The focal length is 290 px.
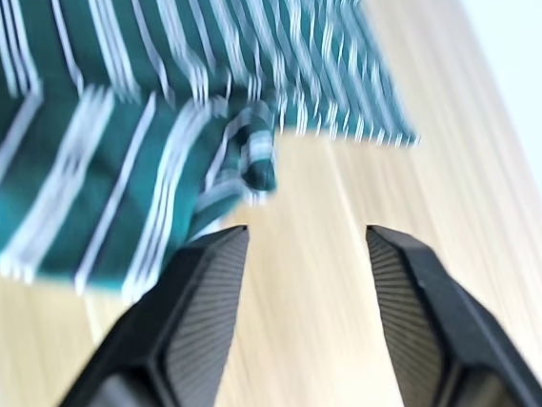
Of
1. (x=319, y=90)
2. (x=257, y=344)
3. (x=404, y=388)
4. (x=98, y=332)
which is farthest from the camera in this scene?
(x=319, y=90)

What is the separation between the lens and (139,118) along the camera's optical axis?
159 millimetres

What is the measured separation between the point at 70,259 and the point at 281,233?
0.12m

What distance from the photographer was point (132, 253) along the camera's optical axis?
0.457 feet

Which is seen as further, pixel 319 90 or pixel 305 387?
pixel 319 90

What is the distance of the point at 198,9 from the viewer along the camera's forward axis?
21.3 centimetres

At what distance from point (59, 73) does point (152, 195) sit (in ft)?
0.24

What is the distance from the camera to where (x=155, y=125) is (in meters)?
0.16

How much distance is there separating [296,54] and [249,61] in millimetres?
63

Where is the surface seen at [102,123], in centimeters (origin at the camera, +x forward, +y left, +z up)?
(14.7, 8.4, 4.0)

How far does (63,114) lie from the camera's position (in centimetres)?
13.9

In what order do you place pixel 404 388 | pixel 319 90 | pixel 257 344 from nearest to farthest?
pixel 404 388 < pixel 257 344 < pixel 319 90

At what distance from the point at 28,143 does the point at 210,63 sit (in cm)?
11.9

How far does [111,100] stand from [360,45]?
0.988 feet

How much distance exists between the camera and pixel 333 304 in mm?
213

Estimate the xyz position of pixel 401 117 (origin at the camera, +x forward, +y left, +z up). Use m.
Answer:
(0.363, -0.164, 0.108)

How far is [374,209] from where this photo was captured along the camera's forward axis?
0.28 metres

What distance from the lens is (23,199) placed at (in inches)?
4.80

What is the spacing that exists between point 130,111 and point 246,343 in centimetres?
14.2

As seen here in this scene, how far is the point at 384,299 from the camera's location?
0.08 meters

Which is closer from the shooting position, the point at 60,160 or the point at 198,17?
the point at 60,160

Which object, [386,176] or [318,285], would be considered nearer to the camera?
[318,285]

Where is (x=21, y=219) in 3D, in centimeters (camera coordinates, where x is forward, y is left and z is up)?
(12.0, 10.1, -0.7)
